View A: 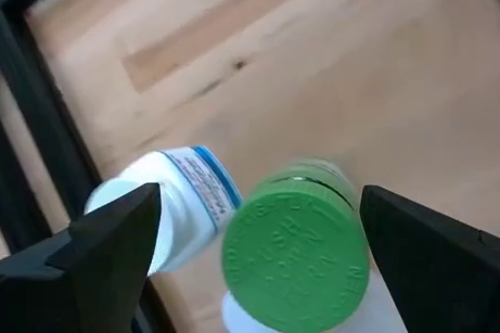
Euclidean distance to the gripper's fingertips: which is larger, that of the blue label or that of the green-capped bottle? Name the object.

blue label

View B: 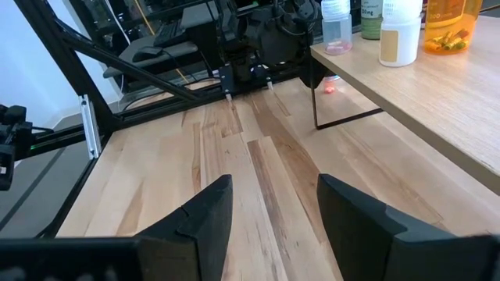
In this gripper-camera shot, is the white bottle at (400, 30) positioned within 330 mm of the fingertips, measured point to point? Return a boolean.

True

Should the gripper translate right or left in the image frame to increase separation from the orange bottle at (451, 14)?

left

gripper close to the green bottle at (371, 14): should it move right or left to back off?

left

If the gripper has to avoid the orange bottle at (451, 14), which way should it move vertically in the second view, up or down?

down

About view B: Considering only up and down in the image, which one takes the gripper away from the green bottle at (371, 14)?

down

